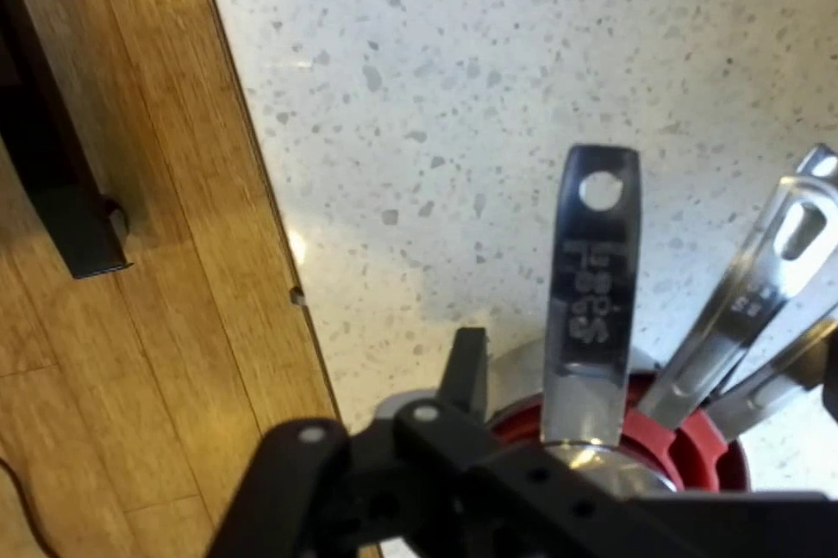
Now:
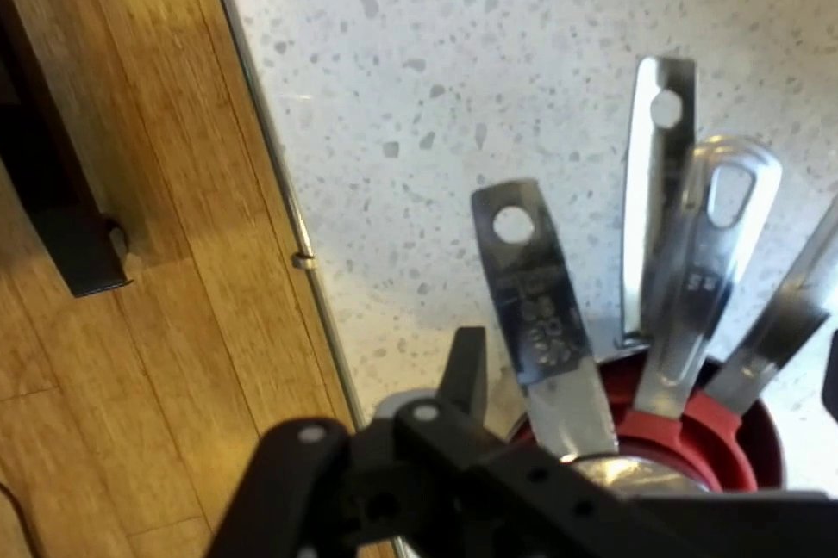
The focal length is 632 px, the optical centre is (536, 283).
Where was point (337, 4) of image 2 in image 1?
[341, 77]
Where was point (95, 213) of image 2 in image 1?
[95, 193]
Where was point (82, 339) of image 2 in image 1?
[81, 318]
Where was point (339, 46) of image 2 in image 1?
[342, 117]
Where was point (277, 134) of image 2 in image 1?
[278, 201]
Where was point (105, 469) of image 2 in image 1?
[103, 447]
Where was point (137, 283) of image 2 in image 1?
[137, 265]
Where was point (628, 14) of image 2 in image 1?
[630, 89]
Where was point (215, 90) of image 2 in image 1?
[217, 74]
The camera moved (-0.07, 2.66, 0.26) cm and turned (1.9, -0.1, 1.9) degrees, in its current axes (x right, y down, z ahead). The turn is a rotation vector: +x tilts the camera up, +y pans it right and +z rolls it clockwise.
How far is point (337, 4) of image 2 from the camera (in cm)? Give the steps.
Same point in image 1: (341, 77)
Lens distortion: small
Corrected for the turn = (341, 77) rotated by (-1.9, 0.1, -1.9) degrees = (338, 107)
Shift in y = 107 - 4 = 103 px
Pixels from centre = 107 - 283 = -176 px
Depth = (focal length * move down - pixels from centre * move ahead) / shift = (632 * 2.66 - (-176) * 0.26) / 103 = (1681.12 - (-45.76)) / 103 = 1726.88 / 103 = 16.8 cm
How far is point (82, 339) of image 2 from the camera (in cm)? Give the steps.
Same point in image 1: (81, 318)
Lens distortion: small
Corrected for the turn = (81, 318) rotated by (-1.9, 0.1, -1.9) degrees = (83, 354)
Shift in y = 354 - 339 = 15 px
Pixels from centre = 354 - 283 = 71 px
Depth = (focal length * move down - pixels from centre * move ahead) / shift = (632 * 2.66 - 71 * 0.26) / 15 = (1681.12 - 18.46) / 15 = 1662.66 / 15 = 110.8 cm
